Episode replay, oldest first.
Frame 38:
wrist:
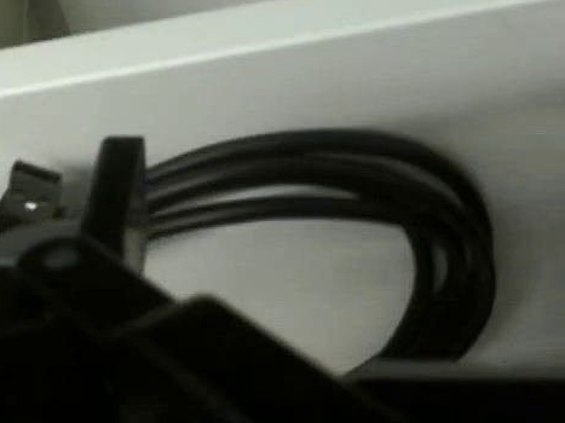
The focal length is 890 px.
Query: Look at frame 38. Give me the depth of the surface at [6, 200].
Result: It's roughly 211 mm from the lens.
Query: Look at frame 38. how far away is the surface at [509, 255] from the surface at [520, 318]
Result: roughly 34 mm
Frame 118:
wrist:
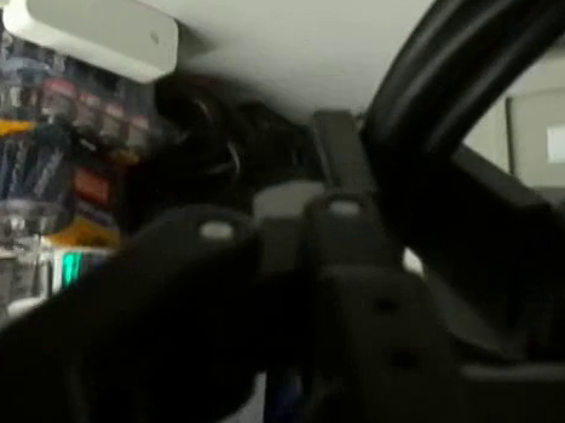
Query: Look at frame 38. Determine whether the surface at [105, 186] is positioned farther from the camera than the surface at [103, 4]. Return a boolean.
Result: false
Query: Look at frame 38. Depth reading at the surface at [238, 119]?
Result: It's roughly 211 mm from the lens.
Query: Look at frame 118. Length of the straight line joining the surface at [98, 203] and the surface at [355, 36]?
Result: That's roughly 125 mm.
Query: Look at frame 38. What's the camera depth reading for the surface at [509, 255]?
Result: Approximately 262 mm.
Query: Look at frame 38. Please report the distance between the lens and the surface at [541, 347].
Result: That's 303 mm.
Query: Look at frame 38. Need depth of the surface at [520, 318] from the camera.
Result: 288 mm or so.
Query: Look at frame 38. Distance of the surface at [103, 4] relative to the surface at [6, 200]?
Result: Somewhere around 369 mm.
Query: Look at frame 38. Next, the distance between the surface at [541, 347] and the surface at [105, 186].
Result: roughly 208 mm
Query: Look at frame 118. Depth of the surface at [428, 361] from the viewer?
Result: Estimated at 90 mm.
